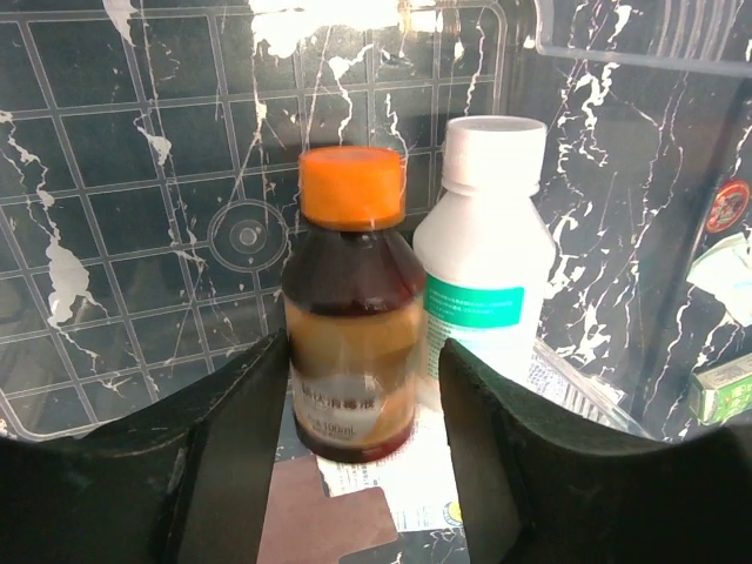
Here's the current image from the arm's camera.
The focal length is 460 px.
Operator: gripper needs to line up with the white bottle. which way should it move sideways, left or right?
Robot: Right.
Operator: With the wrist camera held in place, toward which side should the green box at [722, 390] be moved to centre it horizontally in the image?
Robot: Left.
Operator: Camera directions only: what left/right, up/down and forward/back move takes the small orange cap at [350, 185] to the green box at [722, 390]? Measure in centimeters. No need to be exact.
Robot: Right 21cm / down 9cm / forward 15cm.
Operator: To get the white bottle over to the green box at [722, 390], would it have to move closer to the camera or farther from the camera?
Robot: Farther.
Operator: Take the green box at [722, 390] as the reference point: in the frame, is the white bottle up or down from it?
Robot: Up.
